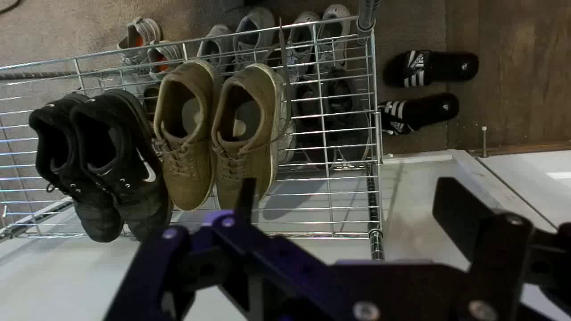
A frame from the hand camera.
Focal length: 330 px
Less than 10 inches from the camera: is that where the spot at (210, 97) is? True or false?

false

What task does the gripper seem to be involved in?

It seems to be arranging or picking up shoes at a wire rack.

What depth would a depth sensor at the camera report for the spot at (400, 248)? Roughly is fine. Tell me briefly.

Somewhere near 25 inches.

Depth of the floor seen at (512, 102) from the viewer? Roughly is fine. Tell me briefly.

Around 41 inches.

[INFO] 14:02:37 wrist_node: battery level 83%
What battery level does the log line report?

The log line reports a battery level of 83%.

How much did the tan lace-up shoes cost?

The photo doesn't show a price, so I can't tell what they cost.

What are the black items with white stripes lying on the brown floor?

They are a pair of slide sandals.

